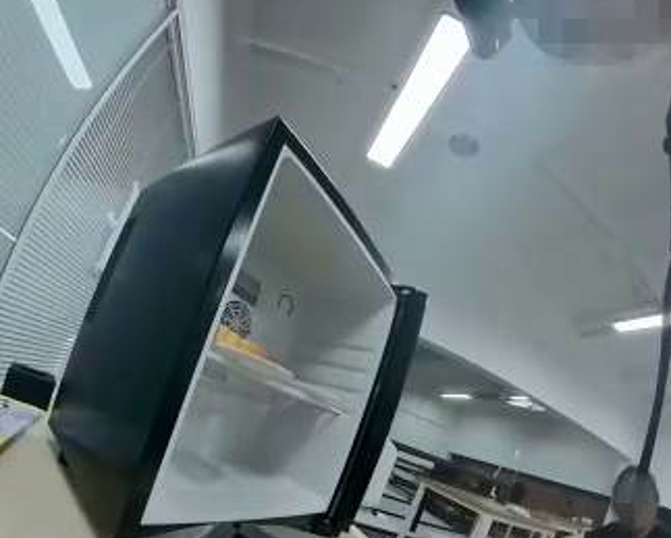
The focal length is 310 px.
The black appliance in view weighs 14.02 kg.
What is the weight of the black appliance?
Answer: 14.02 kg
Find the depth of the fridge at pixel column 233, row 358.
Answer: 0.32 m
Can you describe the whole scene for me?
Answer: A small black fridge with a white interior stands open on a light surface in an office-like room, with a plate of something yellow-orange on its shelf. The view is tilted, showing a pale ceiling with strip lights and blinds behind glass on the left. Tables and other furniture are visible in the background on the lower right.
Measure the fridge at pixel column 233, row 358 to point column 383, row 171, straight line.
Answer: 3.17 m
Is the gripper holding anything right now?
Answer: Nothing that can be seen
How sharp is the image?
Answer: Somewhat soft and low in detail
